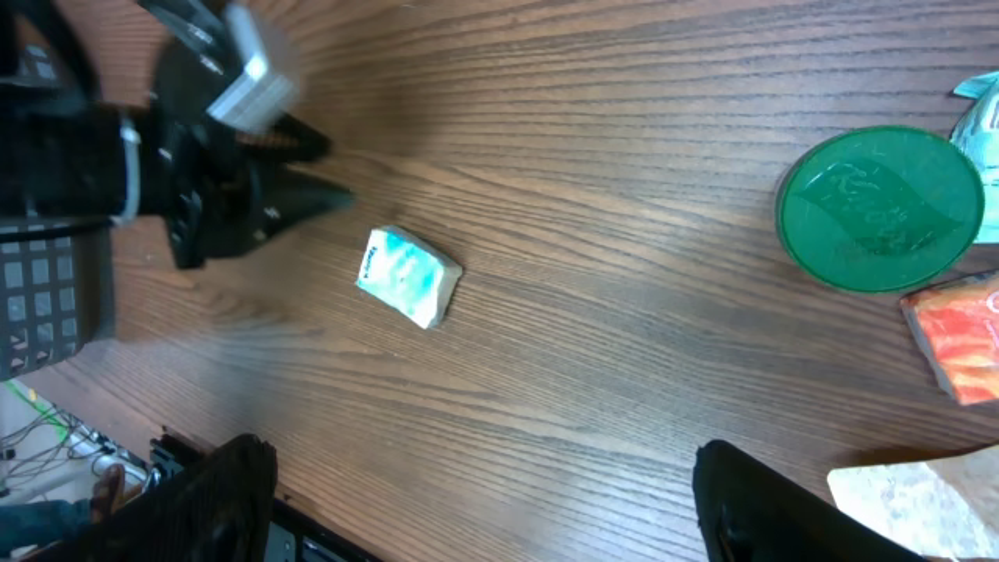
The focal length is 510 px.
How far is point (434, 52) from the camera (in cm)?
36.8
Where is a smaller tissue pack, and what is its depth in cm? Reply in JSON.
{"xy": [408, 273], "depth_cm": 37.7}
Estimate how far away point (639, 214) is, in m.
0.319
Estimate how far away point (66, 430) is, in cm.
287.1
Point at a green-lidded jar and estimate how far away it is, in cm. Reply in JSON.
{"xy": [882, 195], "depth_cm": 19.3}
